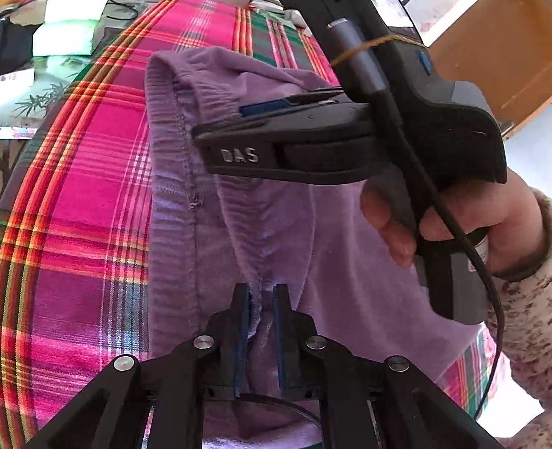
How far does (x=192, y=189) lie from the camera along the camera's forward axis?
0.148 meters

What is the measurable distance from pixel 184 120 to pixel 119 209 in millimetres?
78

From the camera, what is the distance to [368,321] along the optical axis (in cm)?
16.8

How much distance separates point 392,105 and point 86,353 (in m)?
0.161

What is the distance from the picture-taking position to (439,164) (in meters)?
0.065

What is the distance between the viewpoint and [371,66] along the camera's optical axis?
0.063 meters

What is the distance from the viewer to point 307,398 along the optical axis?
66mm

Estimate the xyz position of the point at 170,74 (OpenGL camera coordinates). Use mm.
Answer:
(-87, 126, -181)

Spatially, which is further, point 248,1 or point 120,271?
point 248,1

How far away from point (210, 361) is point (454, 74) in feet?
5.981

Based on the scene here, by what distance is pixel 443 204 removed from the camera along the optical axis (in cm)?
6.9

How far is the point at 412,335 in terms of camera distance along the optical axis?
0.186 metres

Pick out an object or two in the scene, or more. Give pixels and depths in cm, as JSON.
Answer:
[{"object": "purple garment", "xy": [267, 203], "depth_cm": 15.6}]

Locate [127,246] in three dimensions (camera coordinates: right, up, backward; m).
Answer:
(-0.080, -0.012, -0.126)

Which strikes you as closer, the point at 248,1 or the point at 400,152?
the point at 400,152

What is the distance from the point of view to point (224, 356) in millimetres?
75

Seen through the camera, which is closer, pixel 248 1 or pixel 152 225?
pixel 152 225

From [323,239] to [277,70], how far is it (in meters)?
0.201
